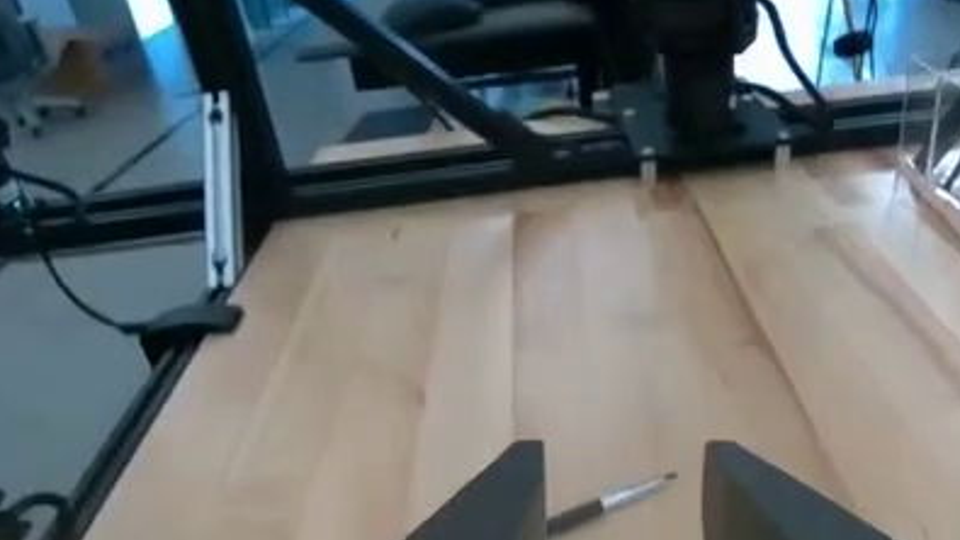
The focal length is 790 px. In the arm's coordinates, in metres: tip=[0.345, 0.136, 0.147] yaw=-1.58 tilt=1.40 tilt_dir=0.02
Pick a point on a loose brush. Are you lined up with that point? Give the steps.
Loose brush: pixel (611, 502)
Going straight down, the gripper lands: below the picture
Offset right in the picture ≈ -0.008 m
Offset up in the picture ≈ 0.167 m
Picture right, in the arm's axes = (cos(yaw), sin(yaw)) = (cos(-1.58), sin(-1.58)) = (-0.009, -1.000)
Picture up, in the arm's axes = (-sin(yaw), cos(yaw)) = (1.000, -0.009)
Move = offset right × picture right + offset up × picture up = -0.008 × (-0.009, -1.000) + 0.167 × (1.000, -0.009) = (0.167, 0.006) m
Target = tip + move = (0.345, 0.136) + (0.167, 0.006) = (0.512, 0.142) m
Distance to move = √(0.167² + 0.006²) = 0.167 m
Lined up (within 0.02 m)? 0.167 ≥ 0.02, so no
